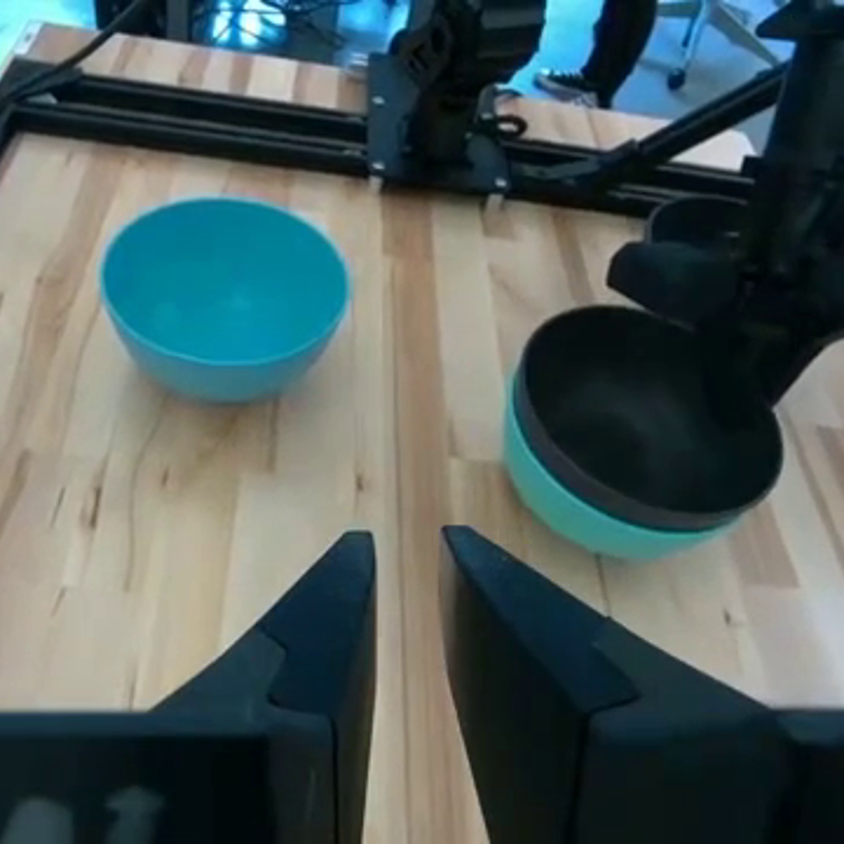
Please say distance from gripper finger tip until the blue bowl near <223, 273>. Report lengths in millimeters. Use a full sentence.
The gap between the jaw tips and the blue bowl near <223, 273> is about 441 mm.
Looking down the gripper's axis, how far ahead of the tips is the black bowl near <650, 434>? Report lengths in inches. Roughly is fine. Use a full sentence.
The approach depth from the fingertips to the black bowl near <650, 434> is about 13 in.
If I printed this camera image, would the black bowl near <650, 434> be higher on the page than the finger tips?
Yes.
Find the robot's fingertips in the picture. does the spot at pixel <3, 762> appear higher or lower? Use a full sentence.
In the picture, the spot at pixel <3, 762> appears lower than the robot's fingertips.
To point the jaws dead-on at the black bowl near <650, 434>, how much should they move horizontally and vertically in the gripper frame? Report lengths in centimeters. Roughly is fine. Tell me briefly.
Go 18 cm to the right and 11 cm down.
